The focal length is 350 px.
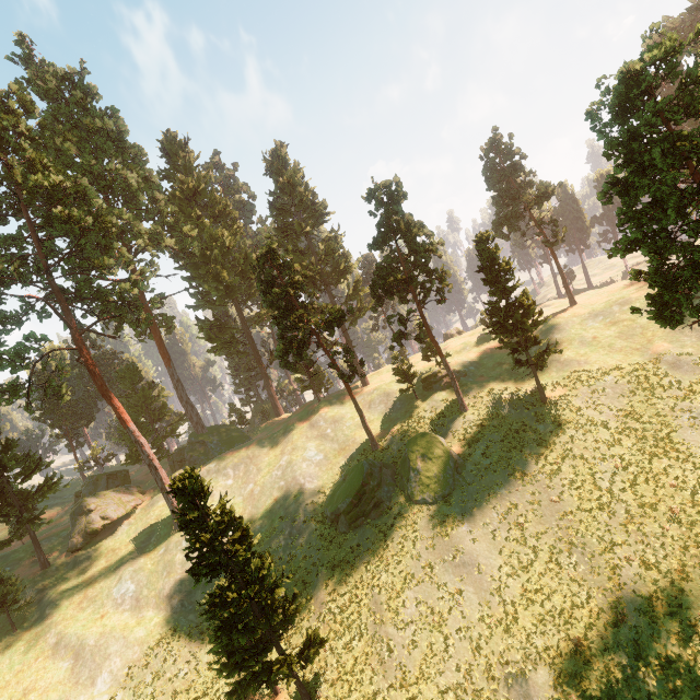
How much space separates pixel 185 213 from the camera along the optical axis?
55.7m

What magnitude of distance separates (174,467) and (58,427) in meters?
24.2

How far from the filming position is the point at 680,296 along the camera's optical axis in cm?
1644

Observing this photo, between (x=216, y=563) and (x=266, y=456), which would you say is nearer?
(x=216, y=563)

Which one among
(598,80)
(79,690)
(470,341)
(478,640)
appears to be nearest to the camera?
(598,80)

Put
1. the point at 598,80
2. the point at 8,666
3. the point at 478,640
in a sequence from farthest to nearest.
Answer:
the point at 8,666 → the point at 478,640 → the point at 598,80

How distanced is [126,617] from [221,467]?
16962 mm

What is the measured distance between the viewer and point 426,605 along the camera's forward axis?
22906mm

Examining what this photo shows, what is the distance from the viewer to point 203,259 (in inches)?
2112

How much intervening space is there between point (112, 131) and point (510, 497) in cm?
6746

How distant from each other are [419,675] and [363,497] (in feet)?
40.0

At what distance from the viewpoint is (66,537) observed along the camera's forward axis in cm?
4416

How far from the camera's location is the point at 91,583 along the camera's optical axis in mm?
34094

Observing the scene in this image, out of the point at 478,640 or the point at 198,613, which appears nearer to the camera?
the point at 478,640

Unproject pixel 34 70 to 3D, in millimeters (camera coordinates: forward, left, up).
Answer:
(47625, 42937, 38026)

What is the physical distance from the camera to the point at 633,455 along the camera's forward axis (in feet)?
80.8

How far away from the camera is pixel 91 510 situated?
40.7 metres

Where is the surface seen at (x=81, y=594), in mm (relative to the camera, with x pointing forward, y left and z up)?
(33188, 25461, -23179)

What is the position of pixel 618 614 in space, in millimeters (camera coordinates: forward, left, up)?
(18531, -14217, -13985)

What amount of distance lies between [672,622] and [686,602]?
132 centimetres

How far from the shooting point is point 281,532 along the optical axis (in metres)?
34.1

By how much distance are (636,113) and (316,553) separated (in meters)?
36.1
